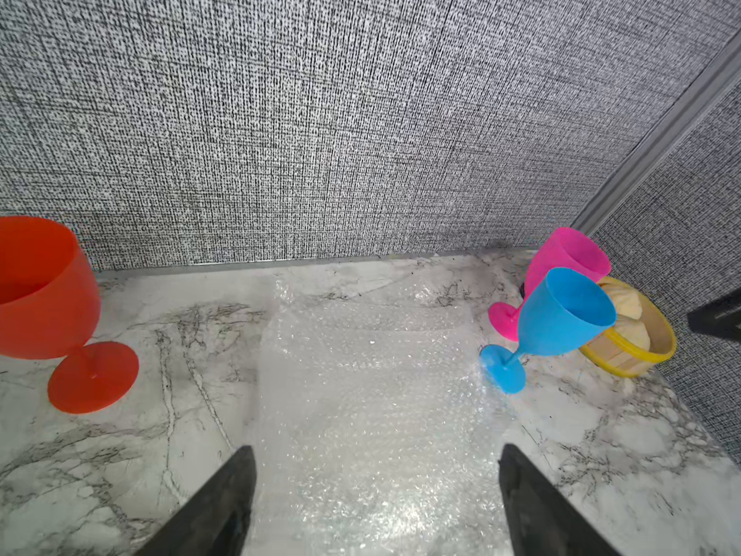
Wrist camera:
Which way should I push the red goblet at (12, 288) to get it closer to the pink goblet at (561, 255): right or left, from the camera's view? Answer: Right.
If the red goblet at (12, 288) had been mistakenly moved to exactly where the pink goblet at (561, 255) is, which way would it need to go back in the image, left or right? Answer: Left.
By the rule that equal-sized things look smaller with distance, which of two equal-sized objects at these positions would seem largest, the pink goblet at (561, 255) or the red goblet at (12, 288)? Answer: The red goblet.
